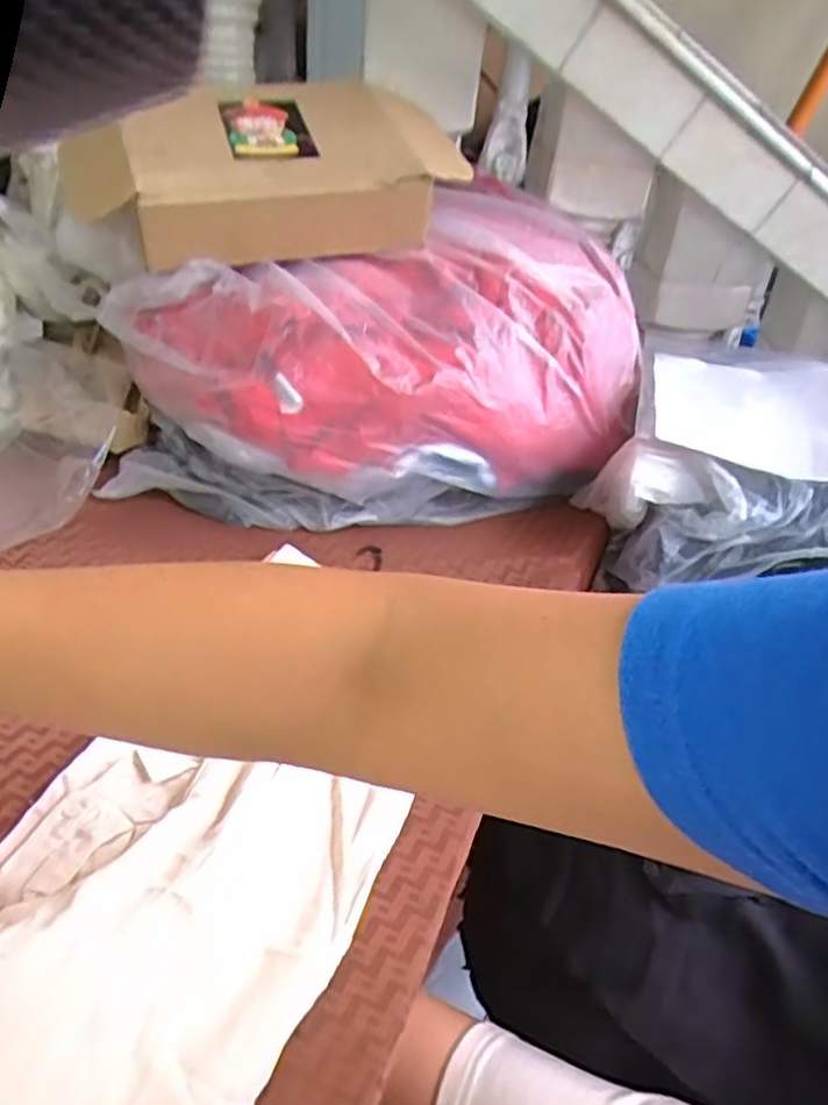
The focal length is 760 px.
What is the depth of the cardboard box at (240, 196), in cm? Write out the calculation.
Edge pixels: (61, 191), (464, 157)
Physical size ≈ 39.8 cm
Size in the image = √((464 - 61)² + (191 - 157)²) = 404 px
Distance = focal length × physical size / size in the image = 760 × 39.8 / 404 = 74.9 cm
